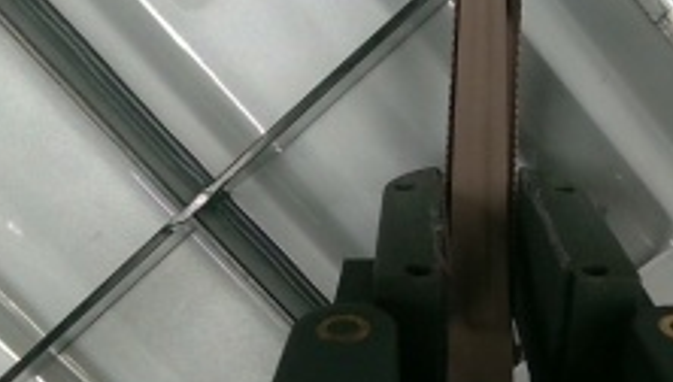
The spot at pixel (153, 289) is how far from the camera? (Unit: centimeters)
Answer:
12.7 cm
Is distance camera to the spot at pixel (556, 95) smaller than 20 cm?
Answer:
yes
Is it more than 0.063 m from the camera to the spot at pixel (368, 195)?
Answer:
yes
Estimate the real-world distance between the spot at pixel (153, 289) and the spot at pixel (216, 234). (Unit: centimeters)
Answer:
1.6 cm
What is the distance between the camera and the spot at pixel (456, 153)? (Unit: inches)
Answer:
3.5 in
